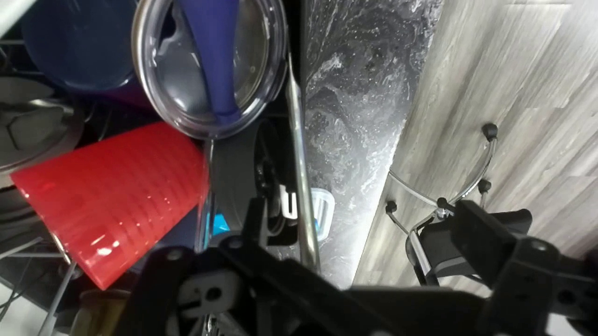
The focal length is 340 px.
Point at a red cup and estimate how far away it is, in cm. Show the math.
Location: (126, 196)
Edge pixels: (84, 146), (164, 235)
Apparent size = sqrt((164 - 84)^2 + (235 - 146)^2) = 120 px
Physical size: about 6.4 cm
Distance from the camera = focal length * physical size / apparent size = 340 * 6.4 / 120 = 18.1 cm
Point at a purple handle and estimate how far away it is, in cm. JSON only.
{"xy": [212, 52], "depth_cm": 16.5}
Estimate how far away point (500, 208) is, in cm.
218.9
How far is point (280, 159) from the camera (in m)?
0.21
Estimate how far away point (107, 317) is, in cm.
53.9
